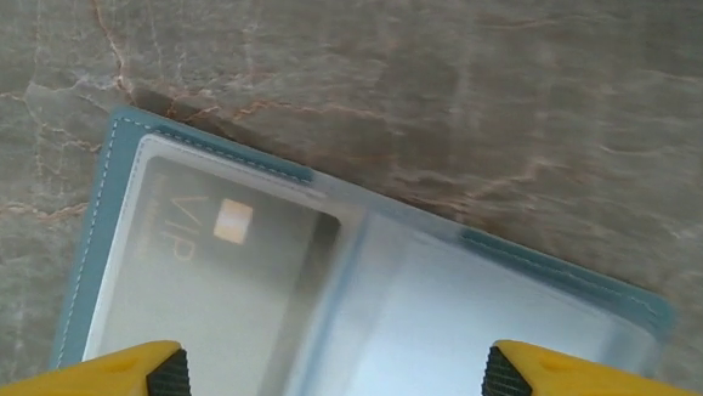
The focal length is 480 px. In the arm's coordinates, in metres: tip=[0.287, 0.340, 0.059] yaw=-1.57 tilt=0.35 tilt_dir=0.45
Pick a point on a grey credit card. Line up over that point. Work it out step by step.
Grey credit card: pixel (215, 297)
Where the gripper would land: (356, 298)
Gap right in the picture ≈ -0.039 m
Gap up in the picture ≈ -0.001 m
Picture right, in the arm's axes = (cos(yaw), sin(yaw)) = (cos(-1.57), sin(-1.57)) = (0.001, -1.000)
Picture up, in the arm's axes = (-sin(yaw), cos(yaw)) = (1.000, 0.001)
Move = gap right × picture right + gap up × picture up = -0.039 × (0.001, -1.000) + (-0.001) × (1.000, 0.001) = (-0.001, 0.039) m
New position = tip + move = (0.287, 0.340) + (-0.001, 0.039) = (0.286, 0.379) m
Distance to move = √((-0.001)² + 0.039²) = 0.039 m
Already lined up (within 0.02 m)? 0.039 ≥ 0.02, so no
